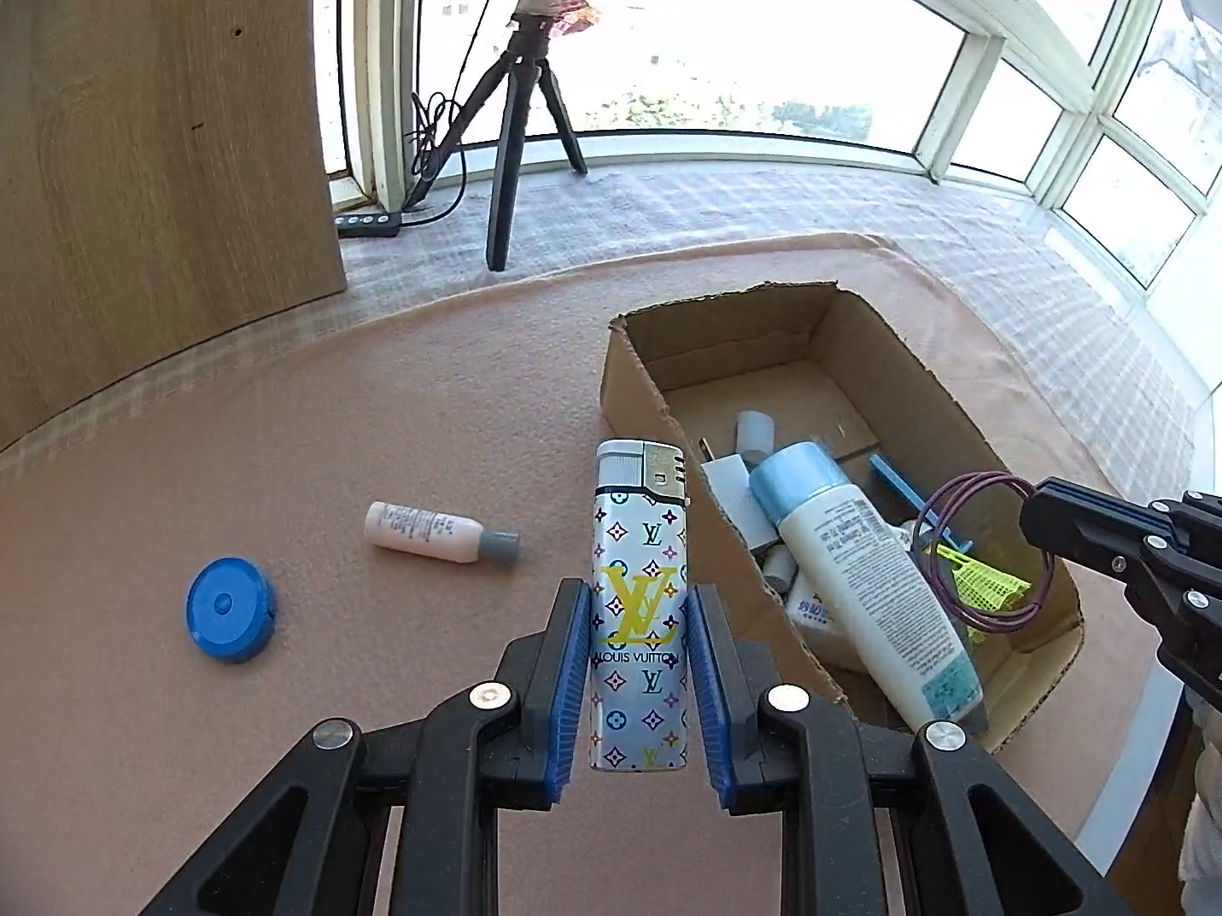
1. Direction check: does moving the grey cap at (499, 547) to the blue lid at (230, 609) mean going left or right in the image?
left
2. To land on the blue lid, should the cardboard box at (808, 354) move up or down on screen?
down
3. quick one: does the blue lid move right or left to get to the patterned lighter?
right
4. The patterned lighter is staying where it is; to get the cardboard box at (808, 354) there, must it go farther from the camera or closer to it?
closer
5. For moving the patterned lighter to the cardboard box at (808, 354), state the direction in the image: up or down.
up
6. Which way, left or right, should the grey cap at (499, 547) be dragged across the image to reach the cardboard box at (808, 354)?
right
